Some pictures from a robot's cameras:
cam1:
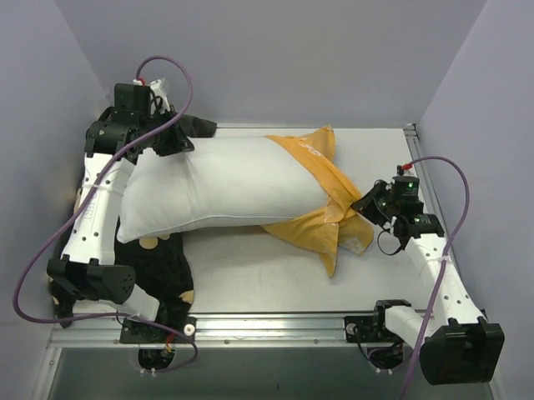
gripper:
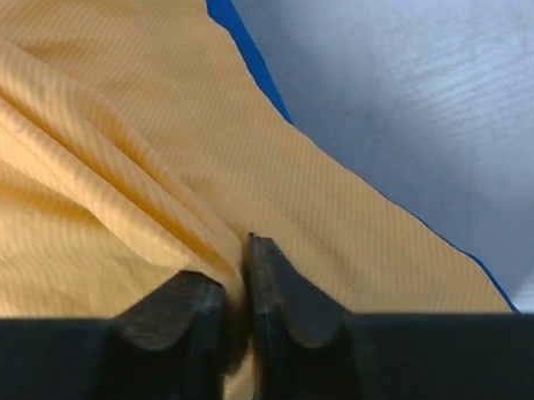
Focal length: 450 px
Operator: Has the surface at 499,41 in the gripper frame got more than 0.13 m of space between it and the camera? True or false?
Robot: True
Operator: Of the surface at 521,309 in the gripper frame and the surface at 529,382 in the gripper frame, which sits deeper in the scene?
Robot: That's the surface at 521,309 in the gripper frame.
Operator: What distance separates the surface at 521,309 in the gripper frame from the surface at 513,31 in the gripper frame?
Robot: Close to 0.146 m.
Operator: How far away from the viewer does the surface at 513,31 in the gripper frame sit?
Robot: The depth is 0.231 m.
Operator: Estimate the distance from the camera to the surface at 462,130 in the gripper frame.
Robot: The surface at 462,130 in the gripper frame sits about 0.252 m away.
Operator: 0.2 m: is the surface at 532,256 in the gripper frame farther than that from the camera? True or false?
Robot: True
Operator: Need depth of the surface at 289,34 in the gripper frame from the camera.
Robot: The camera is 0.293 m from the surface at 289,34 in the gripper frame.
